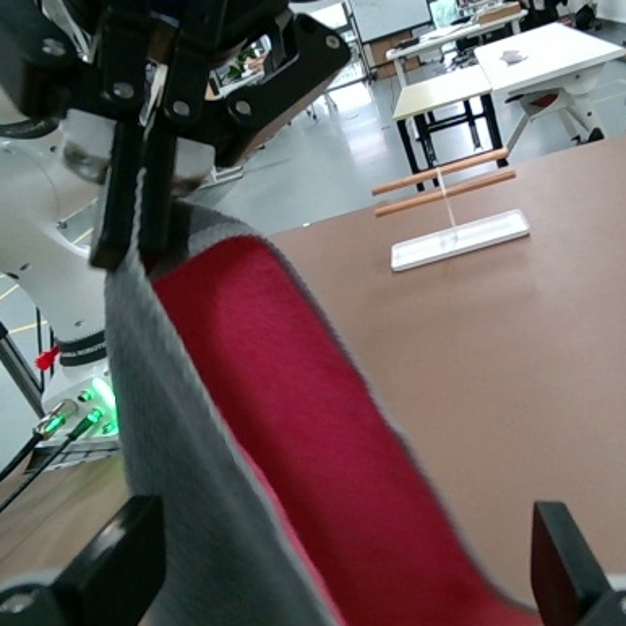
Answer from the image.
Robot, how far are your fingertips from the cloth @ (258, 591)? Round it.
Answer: ~3 cm
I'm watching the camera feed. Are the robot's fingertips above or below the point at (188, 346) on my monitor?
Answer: below
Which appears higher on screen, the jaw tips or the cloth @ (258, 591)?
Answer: the jaw tips
